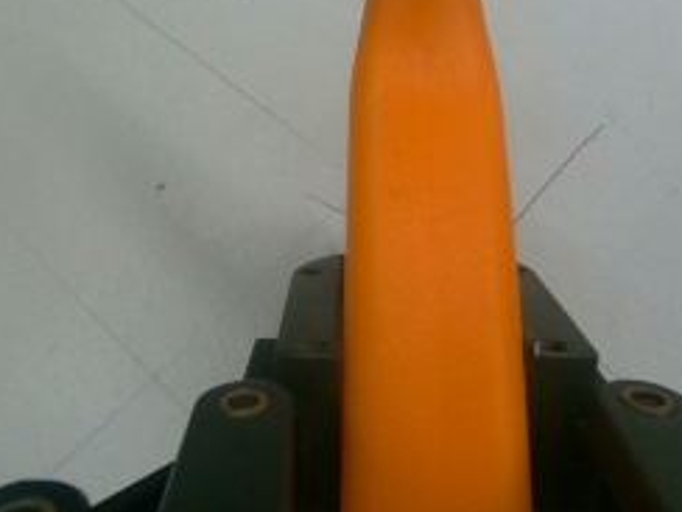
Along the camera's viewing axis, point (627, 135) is 21.8 cm out.
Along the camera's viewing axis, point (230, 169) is 21.3 cm out.
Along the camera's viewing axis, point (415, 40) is 9.2 cm out.
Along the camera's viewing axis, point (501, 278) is 7.9 cm out.
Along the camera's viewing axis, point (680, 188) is 20.8 cm out.
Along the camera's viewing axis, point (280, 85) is 23.0 cm out.
